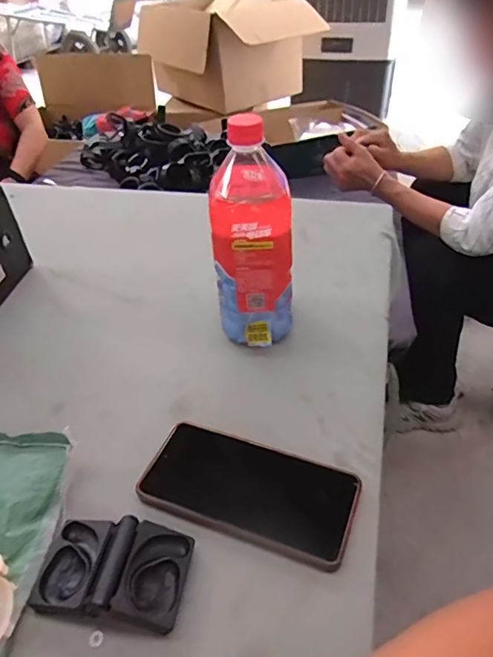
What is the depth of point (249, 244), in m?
0.44
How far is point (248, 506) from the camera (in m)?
0.39
